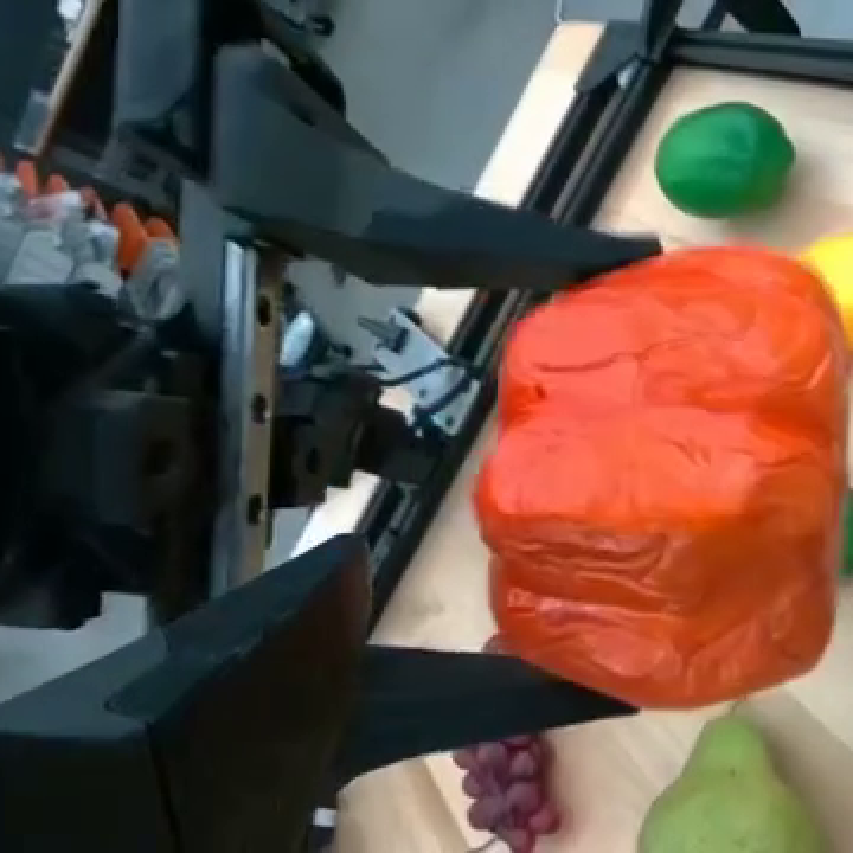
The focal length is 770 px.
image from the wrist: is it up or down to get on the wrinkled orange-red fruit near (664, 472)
up
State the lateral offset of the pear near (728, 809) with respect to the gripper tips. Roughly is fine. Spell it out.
seven centimetres right
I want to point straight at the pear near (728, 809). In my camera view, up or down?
down
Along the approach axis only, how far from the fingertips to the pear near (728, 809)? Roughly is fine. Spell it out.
fifteen centimetres
